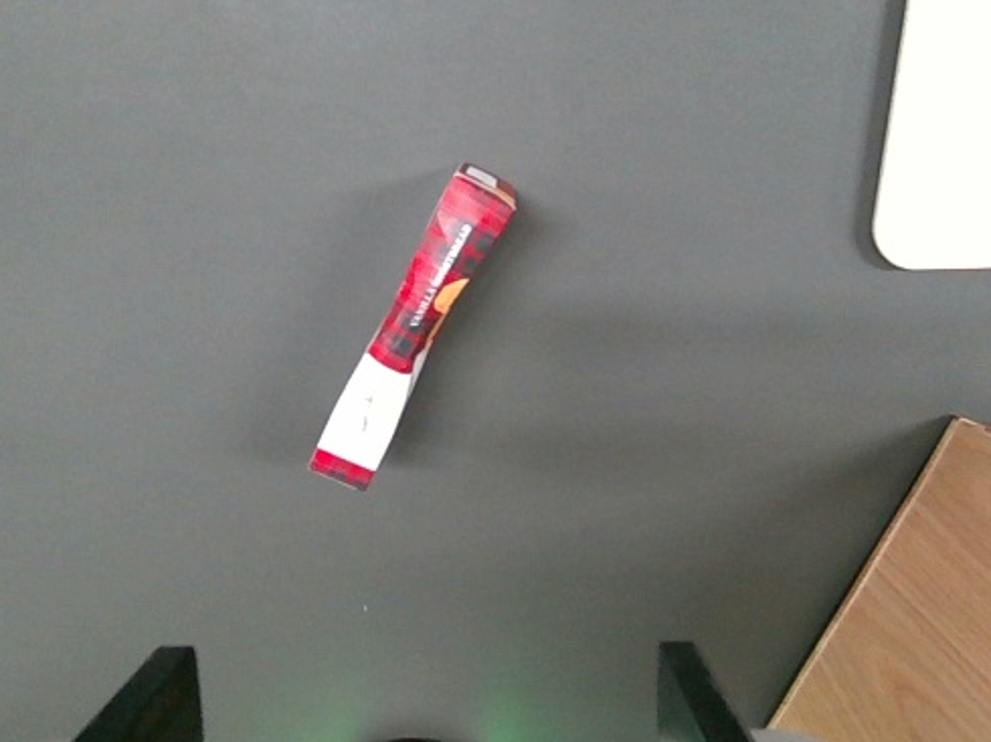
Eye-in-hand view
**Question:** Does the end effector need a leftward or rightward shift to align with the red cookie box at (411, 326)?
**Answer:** left

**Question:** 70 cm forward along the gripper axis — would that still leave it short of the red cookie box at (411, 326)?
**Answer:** No

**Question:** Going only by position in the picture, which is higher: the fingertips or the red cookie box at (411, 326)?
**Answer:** The red cookie box at (411, 326)

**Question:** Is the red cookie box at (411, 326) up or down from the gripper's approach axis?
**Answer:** Up

